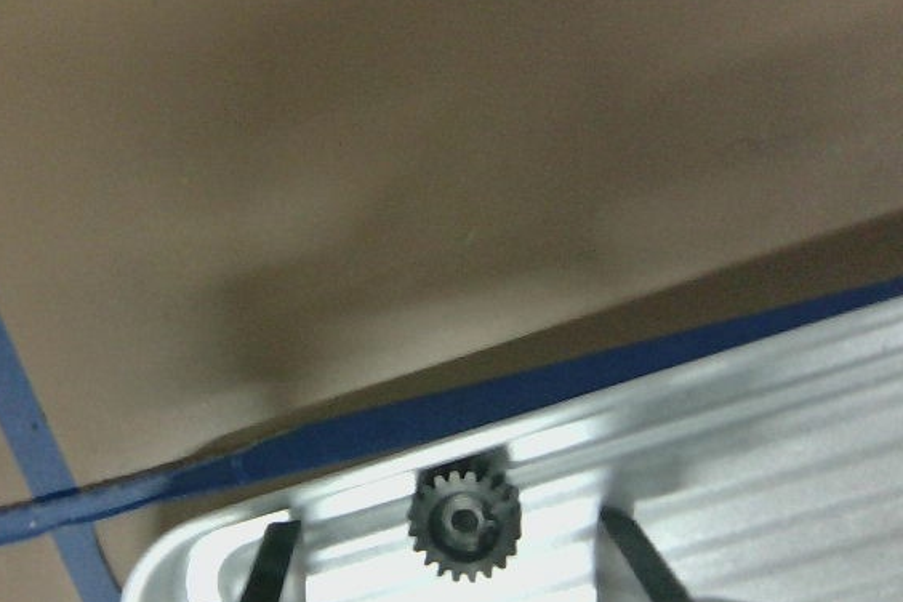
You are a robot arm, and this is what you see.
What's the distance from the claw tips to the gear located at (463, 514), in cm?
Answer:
2.1 cm
